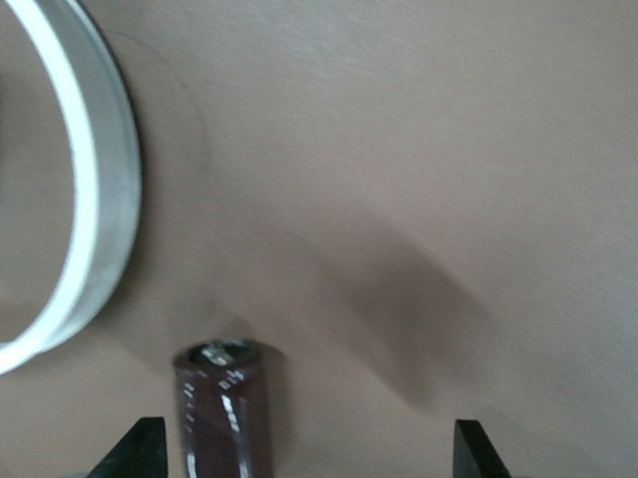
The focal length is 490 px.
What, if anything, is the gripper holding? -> Nothing visible.
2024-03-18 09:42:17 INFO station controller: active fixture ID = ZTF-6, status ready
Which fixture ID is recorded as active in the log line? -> The active fixture ID is recorded as ZTF-6.
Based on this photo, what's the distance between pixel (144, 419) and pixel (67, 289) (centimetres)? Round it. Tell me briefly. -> Somewhere around 5cm.
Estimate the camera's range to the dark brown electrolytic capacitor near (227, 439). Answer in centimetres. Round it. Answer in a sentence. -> The dark brown electrolytic capacitor near (227, 439) sits about 15cm away.
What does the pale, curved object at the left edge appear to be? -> Part of a white ring.
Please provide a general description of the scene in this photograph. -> The photograph shows a plain beige-brown surface viewed from close range, with soft shadows across it. A dark brown, shiny cylindrical object is near the bottom, and part of a white ring-shaped object enters from the left. Two dark gripper tips are visible along the lower edge.
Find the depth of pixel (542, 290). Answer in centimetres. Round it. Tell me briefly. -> About 15cm.
